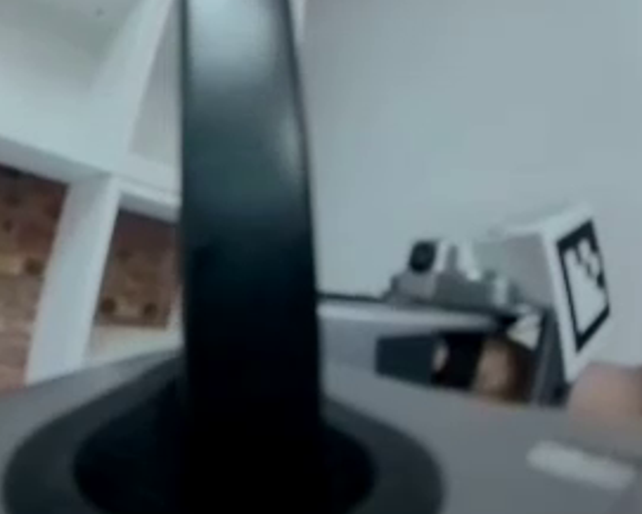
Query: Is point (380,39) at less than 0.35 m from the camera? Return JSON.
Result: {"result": false}
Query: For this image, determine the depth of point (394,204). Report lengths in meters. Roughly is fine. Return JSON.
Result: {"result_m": 0.74}
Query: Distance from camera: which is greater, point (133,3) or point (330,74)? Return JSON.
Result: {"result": "point (330,74)"}
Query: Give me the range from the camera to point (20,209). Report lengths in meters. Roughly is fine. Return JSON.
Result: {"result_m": 0.46}
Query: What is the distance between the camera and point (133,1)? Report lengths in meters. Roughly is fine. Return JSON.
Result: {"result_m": 0.41}
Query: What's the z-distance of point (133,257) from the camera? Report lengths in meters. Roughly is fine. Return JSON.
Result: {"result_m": 0.65}
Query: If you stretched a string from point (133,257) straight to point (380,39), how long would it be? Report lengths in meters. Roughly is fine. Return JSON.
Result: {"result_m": 0.76}
